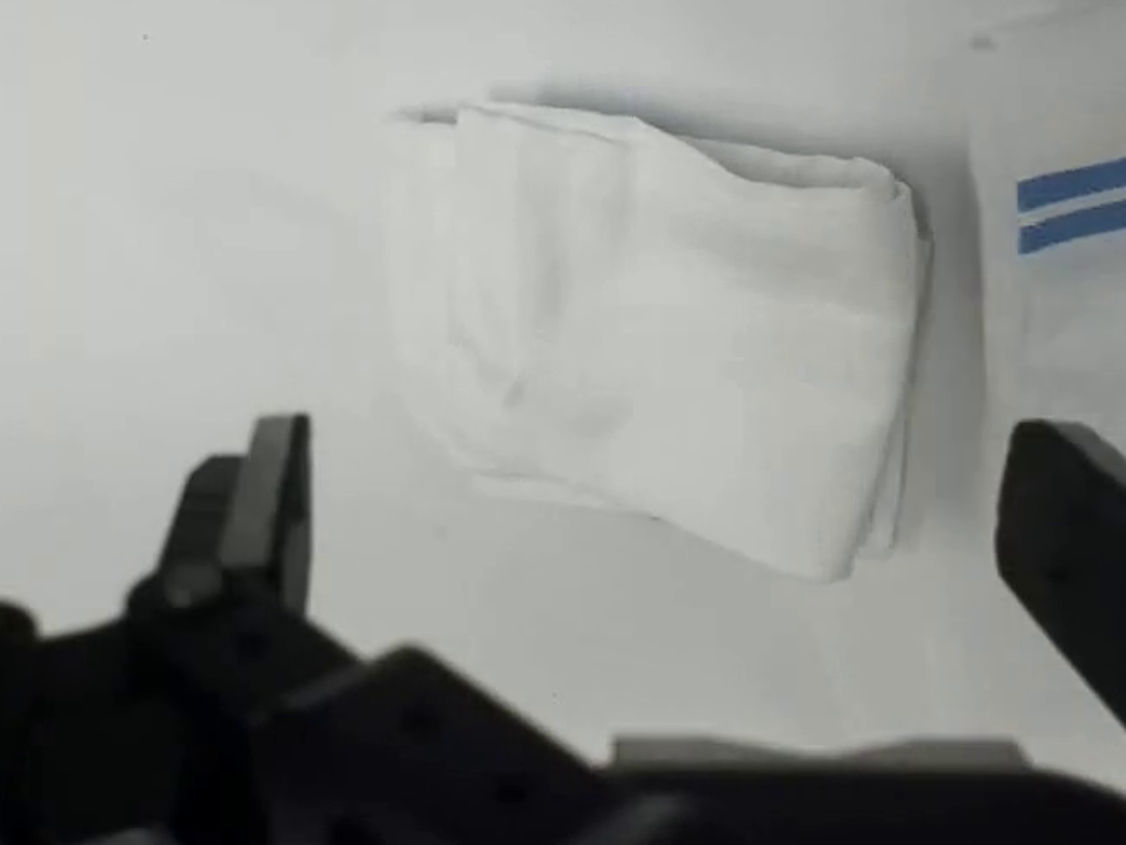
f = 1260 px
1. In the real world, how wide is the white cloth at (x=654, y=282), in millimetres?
190 mm
